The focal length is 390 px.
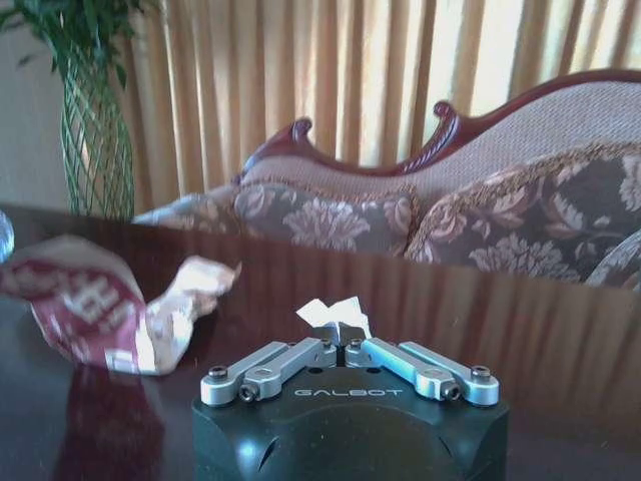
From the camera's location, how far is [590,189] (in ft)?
3.695

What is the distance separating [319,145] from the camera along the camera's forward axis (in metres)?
2.180

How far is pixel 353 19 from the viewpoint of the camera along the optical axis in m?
1.945

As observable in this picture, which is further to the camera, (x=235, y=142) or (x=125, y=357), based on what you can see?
(x=235, y=142)

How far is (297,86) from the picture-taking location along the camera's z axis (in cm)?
215.6

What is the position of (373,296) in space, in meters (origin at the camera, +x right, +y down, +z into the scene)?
(0.052, 0.048, 0.358)

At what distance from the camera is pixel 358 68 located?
2.018 meters

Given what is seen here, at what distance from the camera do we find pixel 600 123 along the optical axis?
4.108 ft

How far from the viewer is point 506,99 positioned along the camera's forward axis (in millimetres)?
1763

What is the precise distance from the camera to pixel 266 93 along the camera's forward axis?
223.1cm

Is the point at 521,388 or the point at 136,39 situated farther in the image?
the point at 136,39

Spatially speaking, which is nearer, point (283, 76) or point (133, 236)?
point (133, 236)

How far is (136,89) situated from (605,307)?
2721mm

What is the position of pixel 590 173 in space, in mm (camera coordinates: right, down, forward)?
(792, -200, 1124)

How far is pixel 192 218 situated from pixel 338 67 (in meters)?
1.191

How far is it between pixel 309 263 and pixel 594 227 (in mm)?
1072

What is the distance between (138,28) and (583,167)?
7.777 ft
